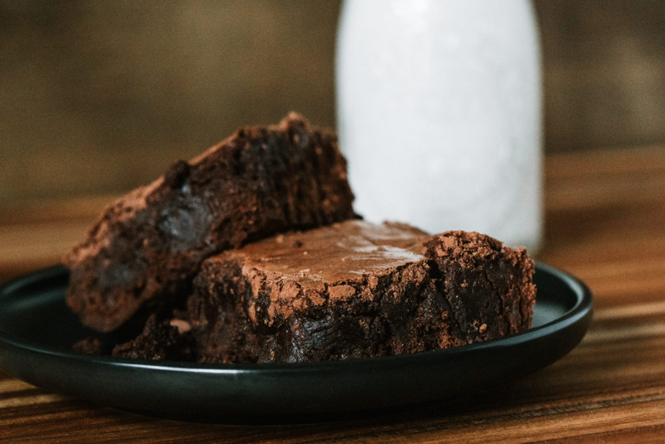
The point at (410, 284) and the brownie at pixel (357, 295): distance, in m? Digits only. 0.015
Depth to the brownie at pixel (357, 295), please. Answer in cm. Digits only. 27.1
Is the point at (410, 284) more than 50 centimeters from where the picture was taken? Nope
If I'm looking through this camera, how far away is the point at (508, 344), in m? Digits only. 0.257
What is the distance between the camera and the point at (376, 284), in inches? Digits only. 10.7
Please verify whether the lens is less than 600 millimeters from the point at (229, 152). Yep
